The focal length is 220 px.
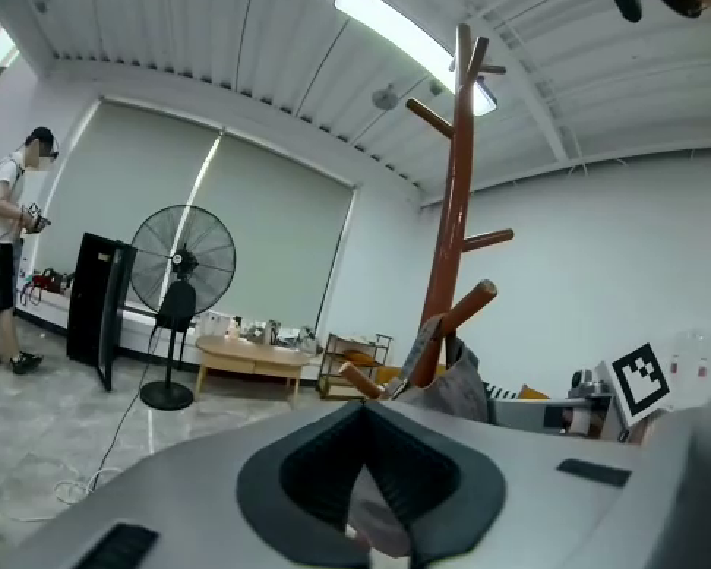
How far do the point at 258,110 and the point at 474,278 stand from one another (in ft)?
9.707

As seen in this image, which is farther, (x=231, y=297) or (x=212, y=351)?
(x=231, y=297)

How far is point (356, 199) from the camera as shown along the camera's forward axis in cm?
265.3

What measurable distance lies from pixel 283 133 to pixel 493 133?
2151 mm

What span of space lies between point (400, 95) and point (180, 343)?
3019 mm

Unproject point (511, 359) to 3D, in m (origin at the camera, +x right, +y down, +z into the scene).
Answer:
(1.346, 0.635, 1.604)

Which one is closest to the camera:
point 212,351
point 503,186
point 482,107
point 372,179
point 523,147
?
point 482,107

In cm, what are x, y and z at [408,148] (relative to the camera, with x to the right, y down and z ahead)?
(59.4, -154.3, 224.7)

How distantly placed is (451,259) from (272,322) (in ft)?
7.618

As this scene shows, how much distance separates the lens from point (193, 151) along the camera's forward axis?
74.50 inches

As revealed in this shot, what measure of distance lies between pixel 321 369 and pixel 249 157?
2558 millimetres

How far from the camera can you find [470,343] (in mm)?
1983

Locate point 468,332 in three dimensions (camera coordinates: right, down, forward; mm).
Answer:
(1139, 480, 2033)

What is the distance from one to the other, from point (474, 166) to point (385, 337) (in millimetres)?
2312

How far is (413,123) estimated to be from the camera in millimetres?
1880

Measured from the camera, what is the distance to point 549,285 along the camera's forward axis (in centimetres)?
149.1

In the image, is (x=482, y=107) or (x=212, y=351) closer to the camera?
(x=482, y=107)

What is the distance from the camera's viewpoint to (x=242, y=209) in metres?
2.194

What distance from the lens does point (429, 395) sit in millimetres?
167

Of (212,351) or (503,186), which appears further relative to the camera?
(503,186)

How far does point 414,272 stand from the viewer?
9.458 ft

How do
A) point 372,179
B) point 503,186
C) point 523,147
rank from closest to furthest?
point 523,147, point 503,186, point 372,179

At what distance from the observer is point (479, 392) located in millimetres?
160
